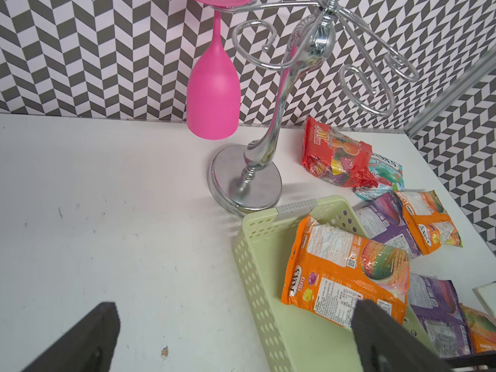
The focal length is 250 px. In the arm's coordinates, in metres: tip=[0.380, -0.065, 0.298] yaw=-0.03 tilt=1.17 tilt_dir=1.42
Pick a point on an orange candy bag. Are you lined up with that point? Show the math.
Orange candy bag: pixel (344, 269)
Where the gripper would land, going straight down: (160, 359)
Gap right in the picture ≈ 0.256 m
Gap up in the picture ≈ 0.106 m
Picture right, in the arm's axes = (cos(yaw), sin(yaw)) = (cos(-0.03), sin(-0.03)) = (1.000, -0.030)
Picture up, in the arm's axes = (-sin(yaw), cos(yaw)) = (0.030, 1.000)
Move = gap right · picture right + gap up · picture up = 0.256 · (1.000, -0.030) + 0.106 · (0.030, 1.000) = (0.259, 0.098) m
New position = tip + move = (0.380, -0.065) + (0.259, 0.098) = (0.639, 0.033) m
Distance to move = √(0.259² + 0.098²) = 0.277 m
Lined up (within 0.02 m)? 0.277 ≥ 0.02, so no
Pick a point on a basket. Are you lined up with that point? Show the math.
Basket: pixel (304, 343)
Where the gripper would land, going straight down: (160, 359)
Gap right in the picture ≈ 0.206 m
Gap up in the picture ≈ 0.022 m
Picture right, in the arm's axes = (cos(yaw), sin(yaw)) = (cos(-0.03), sin(-0.03)) = (1.000, -0.030)
Picture up, in the arm's axes = (-sin(yaw), cos(yaw)) = (0.030, 1.000)
Move = gap right · picture right + gap up · picture up = 0.206 · (1.000, -0.030) + 0.022 · (0.030, 1.000) = (0.207, 0.016) m
New position = tip + move = (0.380, -0.065) + (0.207, 0.016) = (0.587, -0.049) m
Distance to move = √(0.207² + 0.016²) = 0.208 m
Lined up (within 0.02 m)? 0.208 ≥ 0.02, so no
